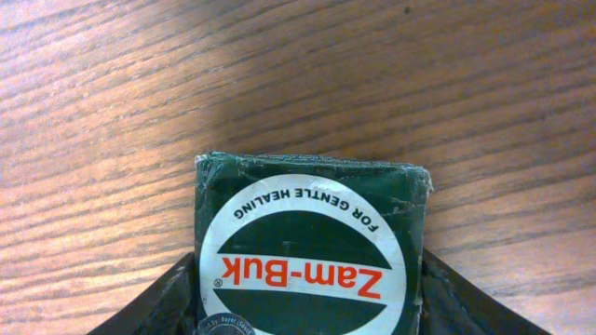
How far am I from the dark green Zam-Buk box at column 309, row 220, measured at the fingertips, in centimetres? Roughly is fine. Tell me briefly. Looks like 3 centimeters.
